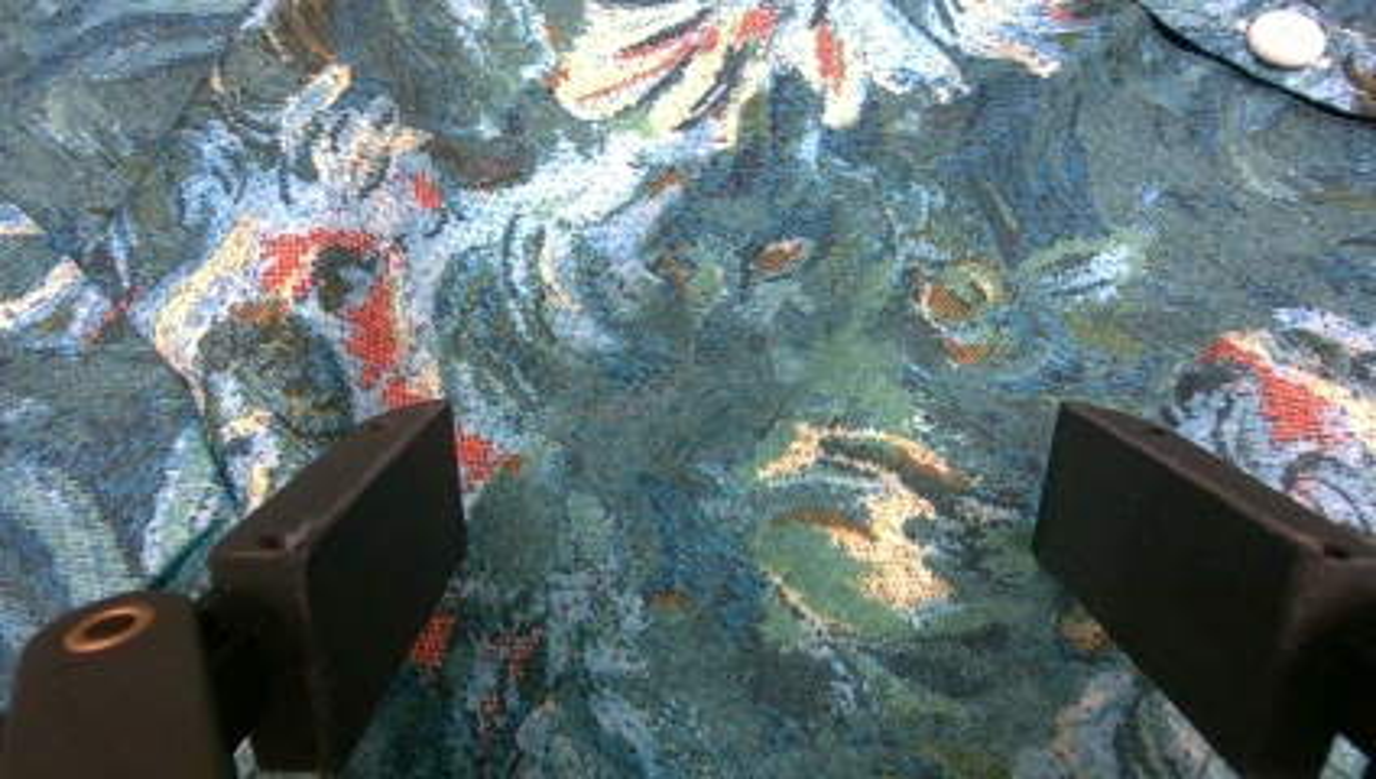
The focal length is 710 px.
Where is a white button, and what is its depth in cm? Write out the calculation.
Pixel: (1286, 37)
Endpoints: (1247, 38), (1325, 38)
Span in pixels = 1325 - 1247 = 78 px
Real span ≈ 1.4 cm
Depth = focal length * real span / span in pixels = 710 * 1.4 / 78 = 12.7 cm
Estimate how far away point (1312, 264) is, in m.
0.120
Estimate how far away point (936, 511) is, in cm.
9.3
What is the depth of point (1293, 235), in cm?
12.2
